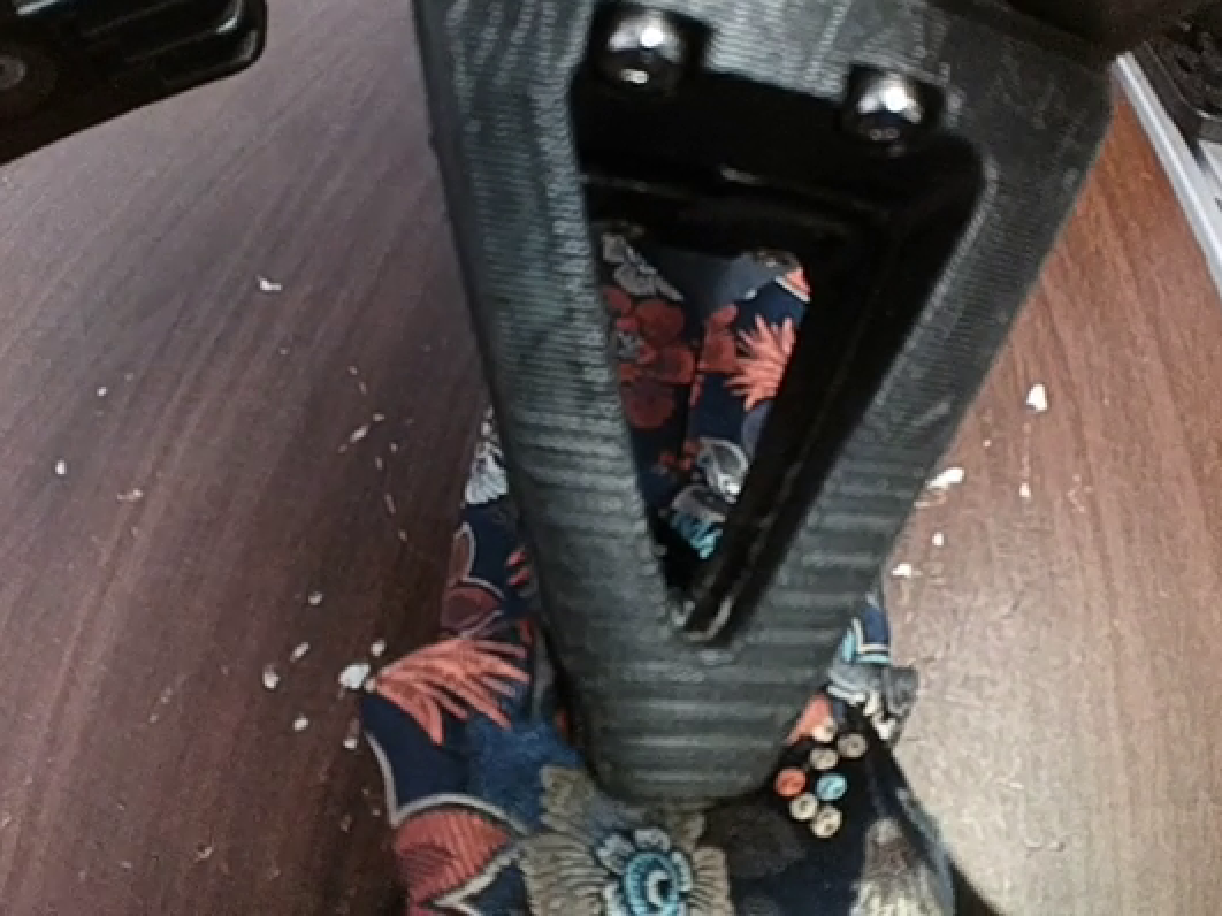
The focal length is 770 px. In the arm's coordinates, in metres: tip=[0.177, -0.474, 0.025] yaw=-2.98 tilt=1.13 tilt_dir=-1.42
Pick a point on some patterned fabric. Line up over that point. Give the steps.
Patterned fabric: at (507, 829)
Where the gripper would land: (685, 788)
Offset right in the picture: about -0.017 m
Offset up in the picture: about -0.010 m
Picture right, in the arm's axes = (cos(yaw), sin(yaw)) = (cos(-2.98), sin(-2.98)) = (-0.987, -0.161)
Picture up, in the arm's axes = (-sin(yaw), cos(yaw)) = (0.161, -0.987)
Move = offset right * picture right + offset up * picture up = -0.017 * (-0.987, -0.161) + (-0.010) * (0.161, -0.987) = (0.015, 0.013) m
Target = tip + move = (0.177, -0.474) + (0.015, 0.013) = (0.192, -0.461) m
Distance to move = sqrt(0.015^2 + 0.013^2) = 0.01985 m
Lined up before the move (within 0.02 m)? 0.01985 < 0.02, so yes
